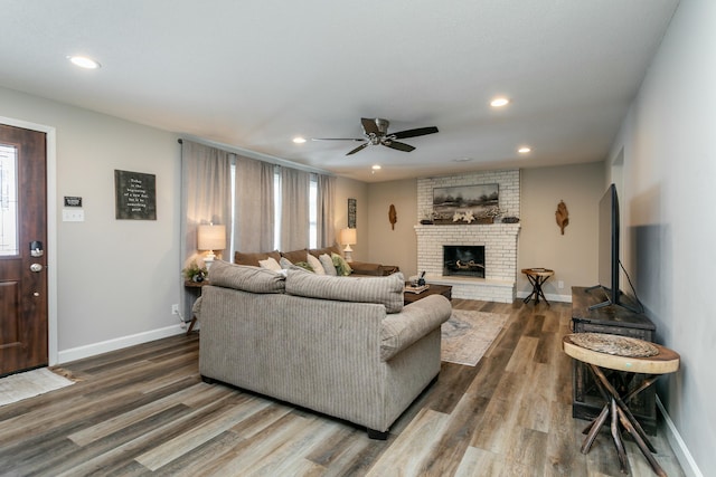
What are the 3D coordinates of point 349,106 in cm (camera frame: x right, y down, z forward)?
(-8, -122, 330)

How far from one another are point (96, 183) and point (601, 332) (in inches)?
174

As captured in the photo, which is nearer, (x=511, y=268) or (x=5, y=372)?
(x=5, y=372)

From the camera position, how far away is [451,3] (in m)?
1.83

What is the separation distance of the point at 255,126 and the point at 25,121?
1924 mm

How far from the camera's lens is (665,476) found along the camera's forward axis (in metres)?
1.70

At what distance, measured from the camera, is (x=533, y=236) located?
6.46 meters

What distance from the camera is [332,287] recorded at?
2.23 meters

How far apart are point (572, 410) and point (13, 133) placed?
4.76 meters

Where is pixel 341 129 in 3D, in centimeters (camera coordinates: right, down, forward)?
(-18, -122, 400)

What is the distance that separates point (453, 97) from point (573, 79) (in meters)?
0.89

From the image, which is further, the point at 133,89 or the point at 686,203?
the point at 133,89

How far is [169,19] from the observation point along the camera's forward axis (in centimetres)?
197

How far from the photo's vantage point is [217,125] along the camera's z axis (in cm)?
388

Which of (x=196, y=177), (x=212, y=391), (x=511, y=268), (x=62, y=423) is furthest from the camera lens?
(x=511, y=268)

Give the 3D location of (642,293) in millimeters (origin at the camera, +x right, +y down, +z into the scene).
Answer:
(2168, 417, 2730)

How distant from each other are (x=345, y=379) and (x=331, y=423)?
13.7 inches

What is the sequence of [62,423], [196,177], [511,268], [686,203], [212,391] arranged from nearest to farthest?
[686,203]
[62,423]
[212,391]
[196,177]
[511,268]

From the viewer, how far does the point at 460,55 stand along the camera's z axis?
7.73ft

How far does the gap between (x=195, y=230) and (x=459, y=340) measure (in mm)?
3380

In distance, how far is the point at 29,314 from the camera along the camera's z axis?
3.12 m

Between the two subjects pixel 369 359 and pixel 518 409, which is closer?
pixel 369 359

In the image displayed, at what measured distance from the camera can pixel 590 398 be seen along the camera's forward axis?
2.33m
